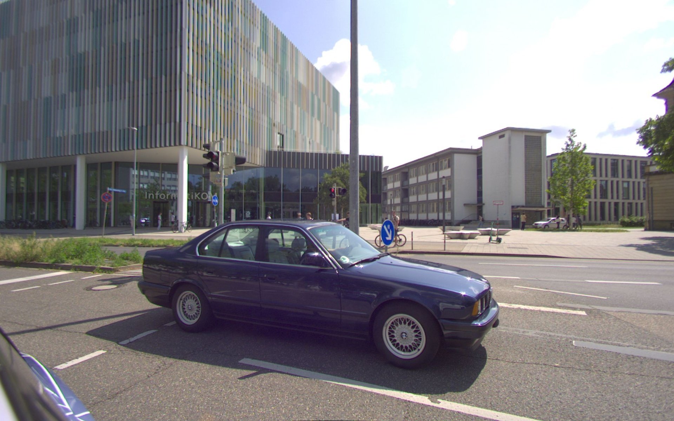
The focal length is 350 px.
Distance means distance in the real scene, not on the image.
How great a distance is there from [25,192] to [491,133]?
6482cm

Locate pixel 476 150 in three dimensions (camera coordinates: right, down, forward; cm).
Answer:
(2138, -844, 5166)

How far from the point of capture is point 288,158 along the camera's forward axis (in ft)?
156

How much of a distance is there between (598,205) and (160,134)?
7066cm

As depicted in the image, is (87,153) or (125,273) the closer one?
(125,273)

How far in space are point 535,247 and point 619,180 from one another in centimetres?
6321

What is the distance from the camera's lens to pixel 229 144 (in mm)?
39424

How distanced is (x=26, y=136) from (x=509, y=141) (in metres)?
59.6

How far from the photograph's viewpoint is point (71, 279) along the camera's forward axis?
8.48 metres

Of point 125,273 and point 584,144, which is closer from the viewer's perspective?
point 125,273

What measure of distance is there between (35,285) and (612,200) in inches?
3151

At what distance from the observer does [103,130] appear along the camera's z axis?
37.1 m

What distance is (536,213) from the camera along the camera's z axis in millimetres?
47957

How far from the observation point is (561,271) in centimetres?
1000

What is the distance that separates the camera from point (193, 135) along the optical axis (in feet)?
113

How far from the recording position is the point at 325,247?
17.2 feet

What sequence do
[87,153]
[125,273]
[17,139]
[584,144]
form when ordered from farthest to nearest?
[17,139] → [87,153] → [584,144] → [125,273]

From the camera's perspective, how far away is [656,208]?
36850mm

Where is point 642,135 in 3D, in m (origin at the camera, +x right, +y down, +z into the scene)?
(18.44, -4.24, 20.82)

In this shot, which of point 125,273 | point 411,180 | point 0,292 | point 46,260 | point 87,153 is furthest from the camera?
point 411,180

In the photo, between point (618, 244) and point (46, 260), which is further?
point (618, 244)

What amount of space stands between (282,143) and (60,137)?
2636 cm

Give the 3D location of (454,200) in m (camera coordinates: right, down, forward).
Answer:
(18.02, -1.27, 51.50)
